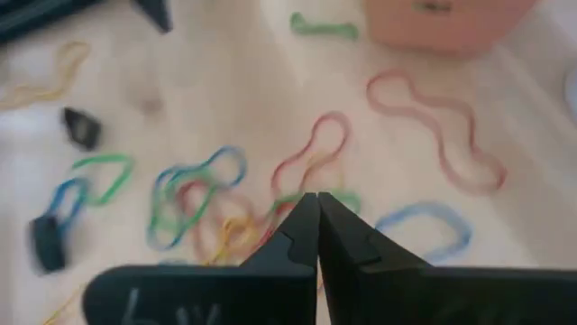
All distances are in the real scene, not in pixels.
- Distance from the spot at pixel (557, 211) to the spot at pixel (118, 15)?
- 50.8 centimeters
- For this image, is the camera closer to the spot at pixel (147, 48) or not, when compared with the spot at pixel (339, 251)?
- no
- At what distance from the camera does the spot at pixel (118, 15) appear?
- 37.9 centimeters
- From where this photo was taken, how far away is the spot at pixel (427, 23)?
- 24.8 centimeters
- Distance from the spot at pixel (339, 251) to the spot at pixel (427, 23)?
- 24.8 centimeters
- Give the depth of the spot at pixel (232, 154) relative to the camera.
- 28.4 centimeters
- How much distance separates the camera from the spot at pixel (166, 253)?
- 26.3 centimeters
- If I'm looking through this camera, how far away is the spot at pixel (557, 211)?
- 22.0 centimeters
